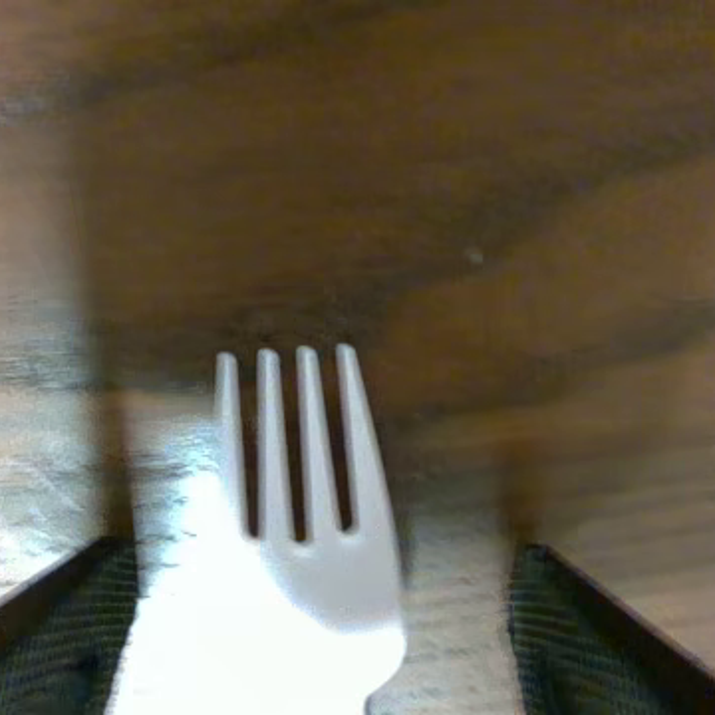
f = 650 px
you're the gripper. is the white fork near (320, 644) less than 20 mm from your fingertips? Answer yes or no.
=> Yes.
